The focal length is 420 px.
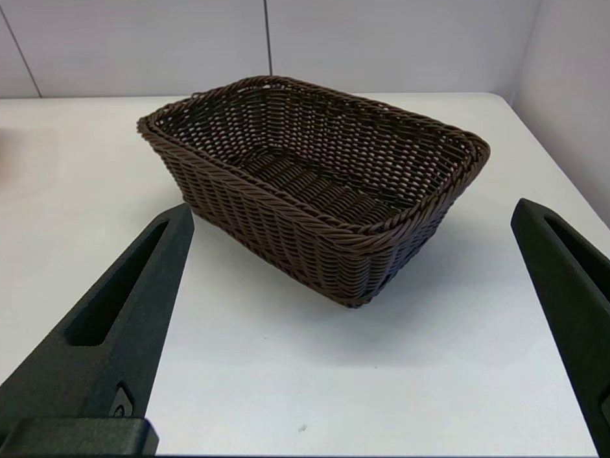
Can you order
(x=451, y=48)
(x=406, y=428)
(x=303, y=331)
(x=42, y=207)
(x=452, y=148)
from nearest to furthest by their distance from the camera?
1. (x=406, y=428)
2. (x=303, y=331)
3. (x=452, y=148)
4. (x=42, y=207)
5. (x=451, y=48)

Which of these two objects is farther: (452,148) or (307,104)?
(307,104)

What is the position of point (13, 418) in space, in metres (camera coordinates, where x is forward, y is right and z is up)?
(0.064, -0.044, -0.029)

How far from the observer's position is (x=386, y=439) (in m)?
0.25

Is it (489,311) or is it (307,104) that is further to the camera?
(307,104)

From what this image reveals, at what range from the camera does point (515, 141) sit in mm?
564

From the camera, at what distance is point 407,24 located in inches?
25.75

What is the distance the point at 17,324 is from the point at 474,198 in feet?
1.47

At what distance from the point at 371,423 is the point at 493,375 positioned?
0.308 feet

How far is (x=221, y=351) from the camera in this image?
312 millimetres

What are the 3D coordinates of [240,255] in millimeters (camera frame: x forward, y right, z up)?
(397, -60, -25)

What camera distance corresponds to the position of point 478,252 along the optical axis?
38.7cm

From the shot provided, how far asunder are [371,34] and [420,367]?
0.55 meters

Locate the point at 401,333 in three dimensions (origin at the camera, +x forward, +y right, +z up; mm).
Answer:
(318, 74, -80)

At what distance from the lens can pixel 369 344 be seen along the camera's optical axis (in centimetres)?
31.0

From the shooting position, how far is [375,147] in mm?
443

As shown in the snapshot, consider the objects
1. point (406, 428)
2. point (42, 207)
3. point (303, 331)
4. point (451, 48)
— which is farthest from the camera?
point (451, 48)

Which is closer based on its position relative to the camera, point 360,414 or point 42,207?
point 360,414

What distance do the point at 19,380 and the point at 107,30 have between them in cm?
74.9

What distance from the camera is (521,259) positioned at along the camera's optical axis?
0.38 meters

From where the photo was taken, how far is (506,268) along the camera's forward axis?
0.37 meters

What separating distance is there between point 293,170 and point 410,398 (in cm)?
30.6

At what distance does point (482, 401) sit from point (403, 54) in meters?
0.58
